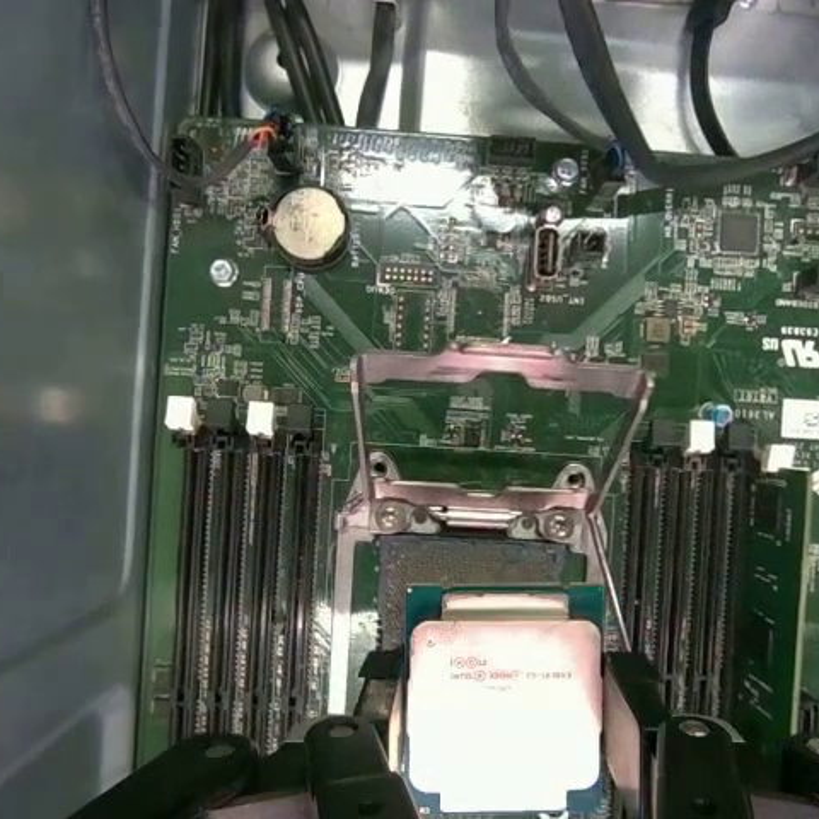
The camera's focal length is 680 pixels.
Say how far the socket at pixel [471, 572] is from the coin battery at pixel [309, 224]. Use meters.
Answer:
0.106 m
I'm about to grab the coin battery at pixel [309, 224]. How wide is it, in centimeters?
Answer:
2.2 cm
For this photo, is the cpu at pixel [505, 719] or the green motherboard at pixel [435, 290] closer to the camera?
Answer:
the cpu
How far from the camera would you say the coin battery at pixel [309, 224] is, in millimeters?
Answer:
185 mm
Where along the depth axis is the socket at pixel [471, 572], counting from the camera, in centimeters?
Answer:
18.7 cm
